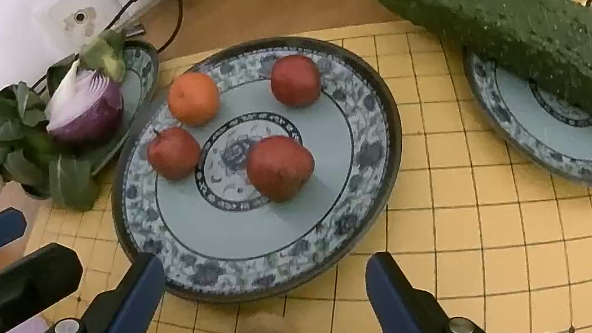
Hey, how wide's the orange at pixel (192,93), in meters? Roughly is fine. about 0.03 metres
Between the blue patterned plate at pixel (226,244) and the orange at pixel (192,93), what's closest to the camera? the blue patterned plate
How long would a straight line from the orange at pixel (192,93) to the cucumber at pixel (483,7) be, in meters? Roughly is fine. about 0.18 metres
